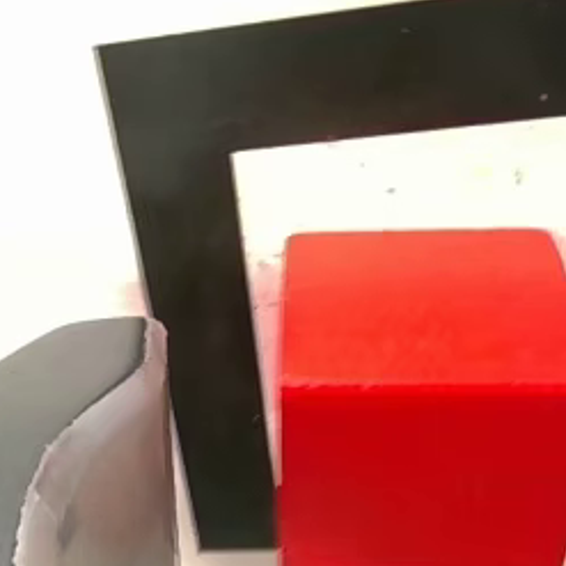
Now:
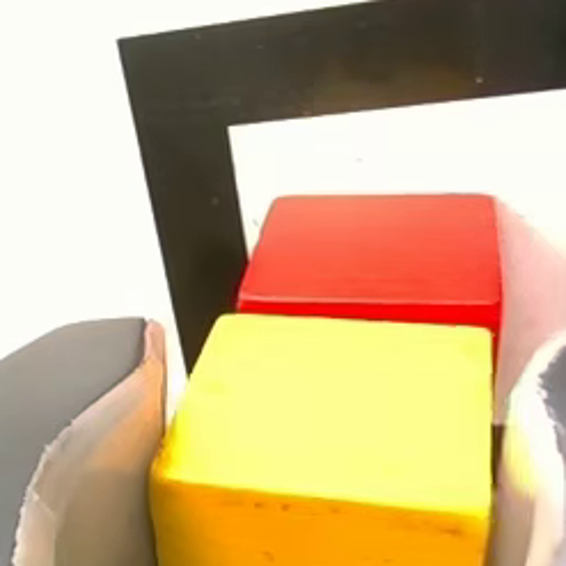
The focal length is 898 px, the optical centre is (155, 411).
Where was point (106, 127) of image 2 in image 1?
[78, 153]
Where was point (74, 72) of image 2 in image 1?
[38, 87]
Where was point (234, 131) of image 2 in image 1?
[239, 159]
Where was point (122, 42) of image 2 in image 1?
[102, 49]
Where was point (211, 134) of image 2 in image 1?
[211, 161]
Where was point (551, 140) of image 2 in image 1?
out of view
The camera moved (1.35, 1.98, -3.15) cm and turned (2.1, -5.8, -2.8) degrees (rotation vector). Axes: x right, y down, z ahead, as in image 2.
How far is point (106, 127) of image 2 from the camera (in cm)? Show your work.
Same point in image 1: (78, 153)
Lens distortion: small
Without the rotation = (78, 153) rotated by (-2.1, 5.8, 2.8) degrees = (181, 188)
Disparity in x = 181 - 106 = 75 px
Pixels from centre = 181 - 155 = 26 px
Depth = (focal length * move right - pixels from centre * move ahead) / disparity = (898 * 1.35 - 26 * (-3.15)) / 75 = (1212.3 - (-81.9)) / 75 = 1294.2 / 75 = 17.3 cm
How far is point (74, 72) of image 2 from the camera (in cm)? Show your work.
Same point in image 1: (38, 87)
Lens distortion: small
Without the rotation = (38, 87) rotated by (-2.1, 5.8, 2.8) degrees = (145, 123)
Disparity in x = 145 - 74 = 71 px
Pixels from centre = 145 - 155 = -10 px
Depth = (focal length * move right - pixels from centre * move ahead) / disparity = (898 * 1.35 - (-10) * (-3.15)) / 71 = (1212.3 - 31.5) / 71 = 1180.8 / 71 = 16.6 cm
